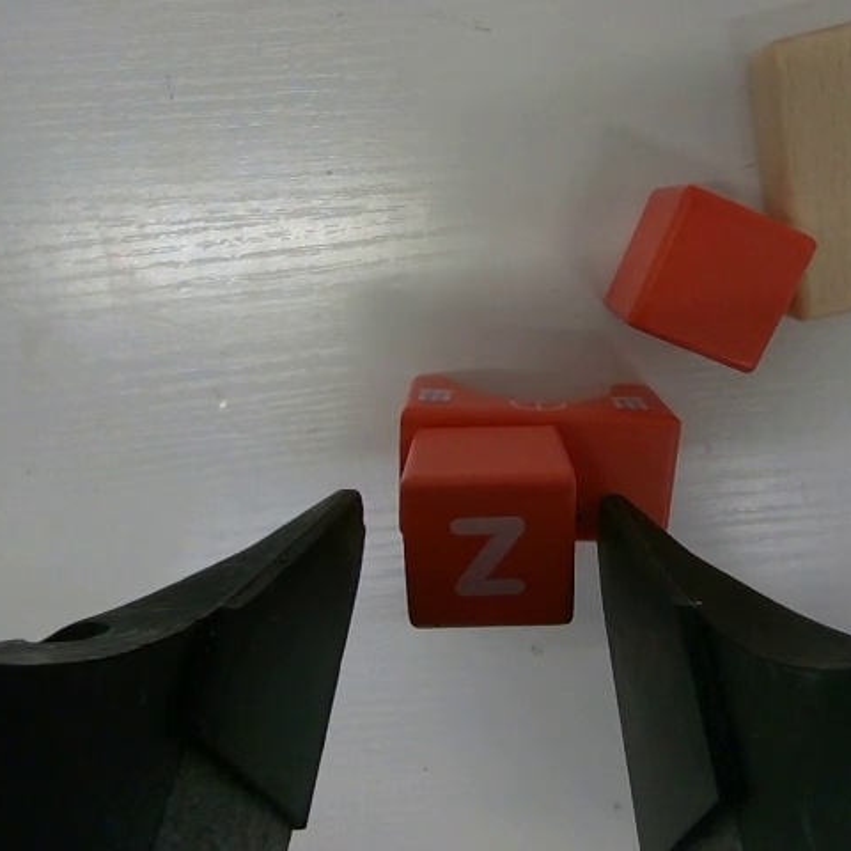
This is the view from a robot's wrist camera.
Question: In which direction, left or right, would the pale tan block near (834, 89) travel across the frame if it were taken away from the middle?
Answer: Right.

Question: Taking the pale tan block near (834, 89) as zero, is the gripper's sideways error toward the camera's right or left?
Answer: Left.

